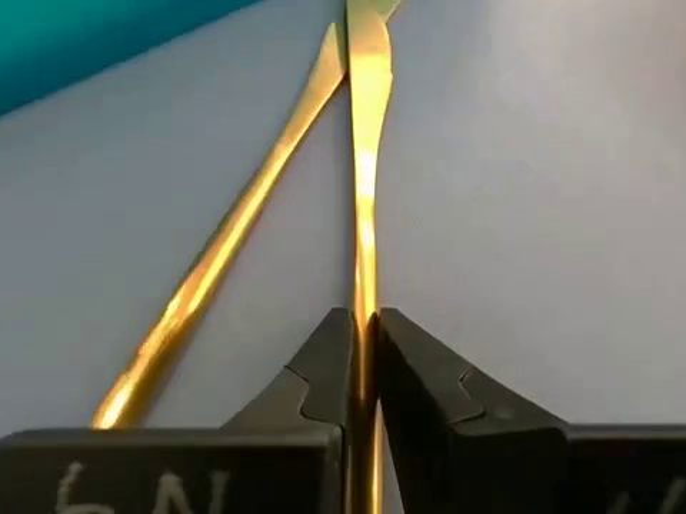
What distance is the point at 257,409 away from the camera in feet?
0.206

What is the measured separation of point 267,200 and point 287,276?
0.022 meters

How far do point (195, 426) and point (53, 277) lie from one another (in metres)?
0.055

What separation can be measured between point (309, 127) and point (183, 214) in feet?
0.141

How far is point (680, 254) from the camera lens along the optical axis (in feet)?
0.436

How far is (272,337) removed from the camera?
0.115m

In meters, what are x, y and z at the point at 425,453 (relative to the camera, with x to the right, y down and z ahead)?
(0.012, 0.030, 0.072)

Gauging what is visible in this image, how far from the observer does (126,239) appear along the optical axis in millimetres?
123

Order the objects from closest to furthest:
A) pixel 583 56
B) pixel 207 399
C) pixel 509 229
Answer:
pixel 207 399
pixel 509 229
pixel 583 56

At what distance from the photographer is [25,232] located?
0.403 feet

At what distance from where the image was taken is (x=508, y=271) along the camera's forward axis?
0.128 m

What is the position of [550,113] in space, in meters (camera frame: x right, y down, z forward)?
(0.064, -0.045, 0.145)

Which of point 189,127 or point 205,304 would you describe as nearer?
point 205,304

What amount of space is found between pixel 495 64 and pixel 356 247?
80mm

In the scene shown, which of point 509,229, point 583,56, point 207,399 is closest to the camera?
point 207,399

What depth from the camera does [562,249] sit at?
0.132 metres

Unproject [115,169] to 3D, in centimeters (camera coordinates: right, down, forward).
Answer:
(-6.5, -2.5, 13.1)

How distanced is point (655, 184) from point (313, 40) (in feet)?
0.376

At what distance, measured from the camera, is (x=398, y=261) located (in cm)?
12.7

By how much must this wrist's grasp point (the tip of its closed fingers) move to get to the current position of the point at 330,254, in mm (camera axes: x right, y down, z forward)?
(-11, -18, 14)

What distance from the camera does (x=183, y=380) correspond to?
11.0cm

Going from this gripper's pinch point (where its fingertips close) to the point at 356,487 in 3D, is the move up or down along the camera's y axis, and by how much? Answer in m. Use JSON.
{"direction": "down", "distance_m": 0.031}

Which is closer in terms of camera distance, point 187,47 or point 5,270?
point 5,270

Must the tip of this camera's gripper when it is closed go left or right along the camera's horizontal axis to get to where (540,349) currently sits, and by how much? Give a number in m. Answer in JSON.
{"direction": "right", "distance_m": 0.043}

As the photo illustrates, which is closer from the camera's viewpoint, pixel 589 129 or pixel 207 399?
pixel 207 399

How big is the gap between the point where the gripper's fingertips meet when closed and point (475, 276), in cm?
3.5

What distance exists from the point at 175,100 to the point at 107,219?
4.2 cm
